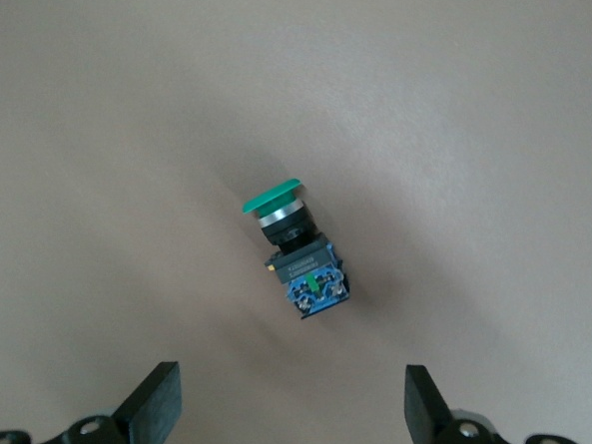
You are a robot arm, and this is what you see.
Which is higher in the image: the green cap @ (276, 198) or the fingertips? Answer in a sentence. The green cap @ (276, 198) is higher in the image.
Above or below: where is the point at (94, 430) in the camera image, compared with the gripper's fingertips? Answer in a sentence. The point at (94, 430) appears below the gripper's fingertips in the camera image.
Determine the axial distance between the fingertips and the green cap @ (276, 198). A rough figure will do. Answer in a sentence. In the gripper's forward direction, the gap from the tips to the green cap @ (276, 198) measures 6 centimeters.
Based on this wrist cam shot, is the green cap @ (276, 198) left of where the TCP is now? Yes
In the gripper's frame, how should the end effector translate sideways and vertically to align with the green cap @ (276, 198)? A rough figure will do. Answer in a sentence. To center the green cap @ (276, 198) on the tool axis, the gripper moves 1 centimeter left and 7 centimeters up.
